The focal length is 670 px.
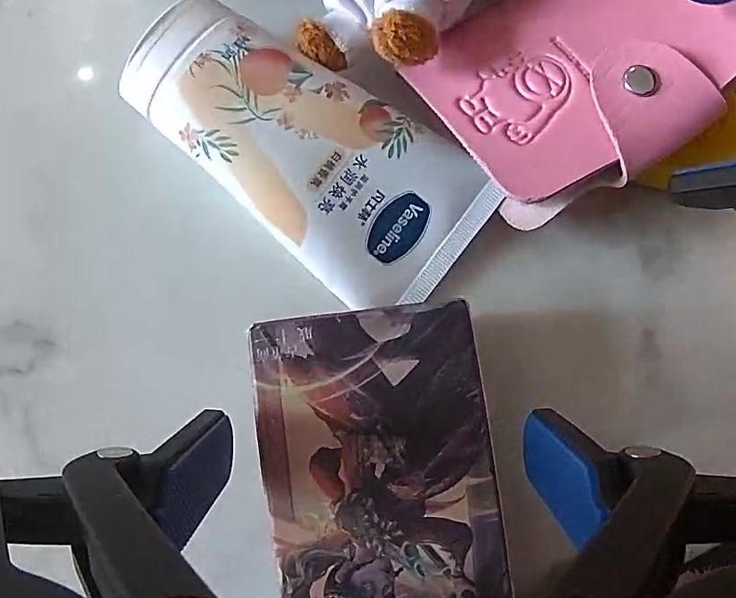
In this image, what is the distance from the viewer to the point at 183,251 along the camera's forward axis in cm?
19.3

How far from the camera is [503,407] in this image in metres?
0.184

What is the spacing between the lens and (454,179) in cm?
18.3

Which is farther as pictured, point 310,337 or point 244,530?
point 244,530

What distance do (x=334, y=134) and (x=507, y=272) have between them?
6.4 cm

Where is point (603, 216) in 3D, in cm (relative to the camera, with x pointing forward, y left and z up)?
(19.7, -7.3, 2.5)

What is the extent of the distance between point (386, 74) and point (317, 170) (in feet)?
0.145

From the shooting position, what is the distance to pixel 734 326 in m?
0.190

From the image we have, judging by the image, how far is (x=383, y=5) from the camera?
168 mm

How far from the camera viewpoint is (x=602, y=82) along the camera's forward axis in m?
0.166

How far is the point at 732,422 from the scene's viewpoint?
18.3 cm

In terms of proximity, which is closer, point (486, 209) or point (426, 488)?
point (426, 488)

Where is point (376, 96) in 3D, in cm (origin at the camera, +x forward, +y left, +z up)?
(19.7, -0.2, 6.1)

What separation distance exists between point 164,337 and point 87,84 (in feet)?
0.310

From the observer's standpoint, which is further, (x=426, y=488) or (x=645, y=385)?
(x=645, y=385)

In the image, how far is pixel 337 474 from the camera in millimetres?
127

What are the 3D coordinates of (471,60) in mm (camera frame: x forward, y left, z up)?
(179, -29, 67)

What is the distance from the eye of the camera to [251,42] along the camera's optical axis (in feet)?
0.592

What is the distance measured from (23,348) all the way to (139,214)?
55 mm

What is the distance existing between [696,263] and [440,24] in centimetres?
10.9
